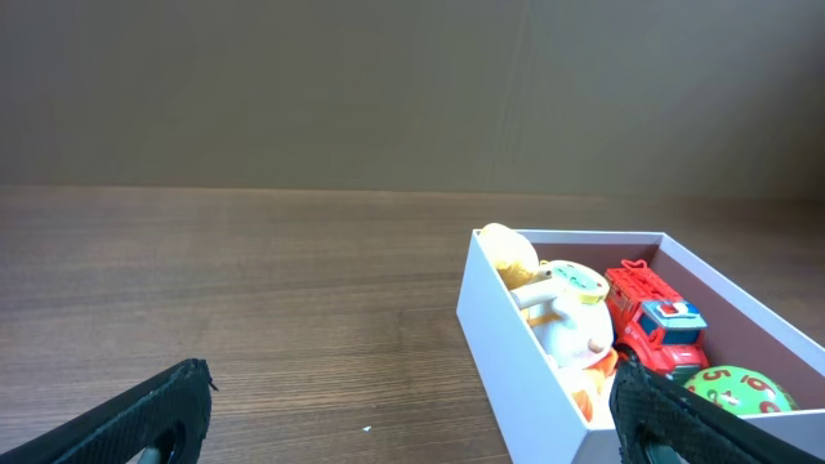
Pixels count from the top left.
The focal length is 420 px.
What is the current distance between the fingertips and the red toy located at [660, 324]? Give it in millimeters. 282 millimeters
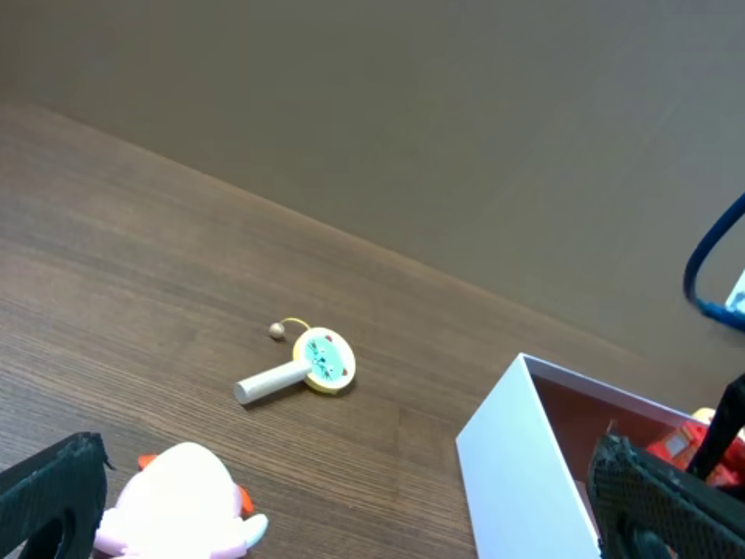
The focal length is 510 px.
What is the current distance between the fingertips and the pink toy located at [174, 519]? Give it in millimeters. 148 millimeters
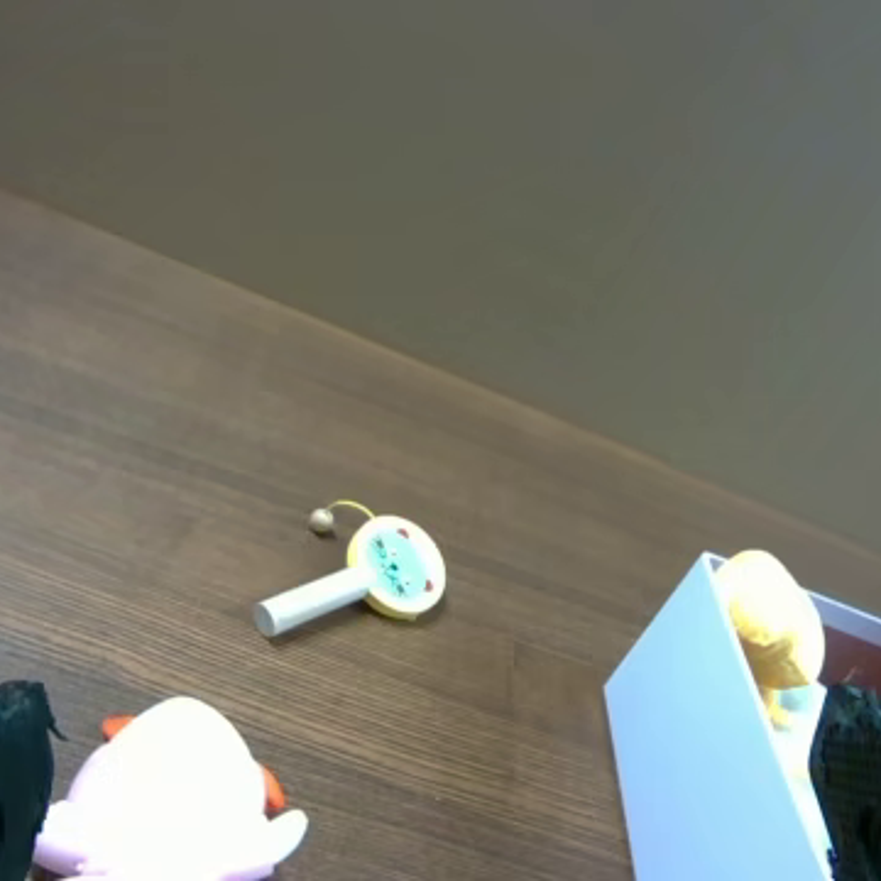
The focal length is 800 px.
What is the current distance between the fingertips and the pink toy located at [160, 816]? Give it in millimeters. 148 millimeters
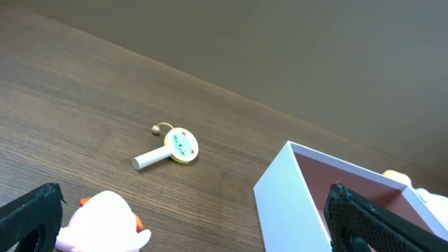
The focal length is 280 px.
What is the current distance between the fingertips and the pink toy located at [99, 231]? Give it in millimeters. 149 millimeters
